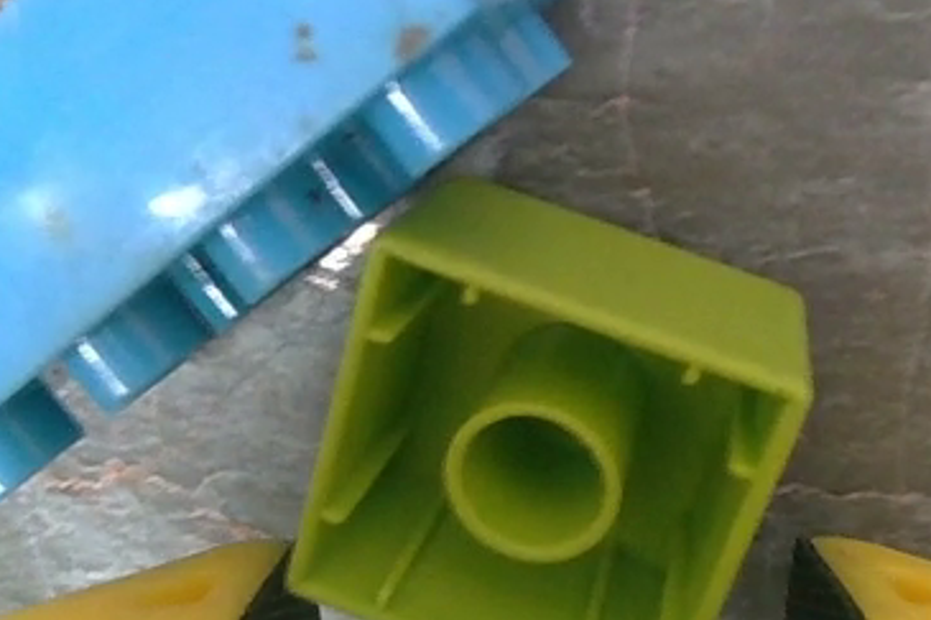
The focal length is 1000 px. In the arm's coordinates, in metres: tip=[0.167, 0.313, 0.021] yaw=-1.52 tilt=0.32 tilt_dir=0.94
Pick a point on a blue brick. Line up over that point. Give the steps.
Blue brick: at (292, 14)
Spot straight below the gripper: (552, 583)
Offset right in the picture ≈ -0.011 m
Offset up in the picture ≈ 0.054 m
Picture right, in the arm's axes = (cos(yaw), sin(yaw)) = (cos(-1.52), sin(-1.52)) = (0.051, -0.999)
Picture up, in the arm's axes = (-sin(yaw), cos(yaw)) = (0.999, 0.051)
Move = offset right · picture right + offset up · picture up = -0.011 · (0.051, -0.999) + 0.054 · (0.999, 0.051) = (0.053, 0.014) m
Target = tip + move = (0.167, 0.313) + (0.053, 0.014) = (0.220, 0.327) m
Length of the move = √(0.053² + 0.014²) = 0.055 m
Lined up to begin with (within 0.02 m)? 0.055 ≥ 0.02, so no
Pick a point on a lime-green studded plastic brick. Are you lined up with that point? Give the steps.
Lime-green studded plastic brick: at (575, 396)
Spot straight below the gripper: (552, 583)
Offset right in the picture ≈ 0.005 m
Offset up in the picture ≈ 0.026 m
Picture right, in the arm's axes = (cos(yaw), sin(yaw)) = (cos(-1.52), sin(-1.52)) = (0.051, -0.999)
Picture up, in the arm's axes = (-sin(yaw), cos(yaw)) = (0.999, 0.051)
Move = offset right · picture right + offset up · picture up = 0.005 · (0.051, -0.999) + 0.026 · (0.999, 0.051) = (0.026, -0.004) m
Target = tip + move = (0.167, 0.313) + (0.026, -0.004) = (0.193, 0.309) m
Length of the move = √(0.026² + (-0.004)²) = 0.026 m
Lined up (within 0.02 m)? 0.026 ≥ 0.02, so no
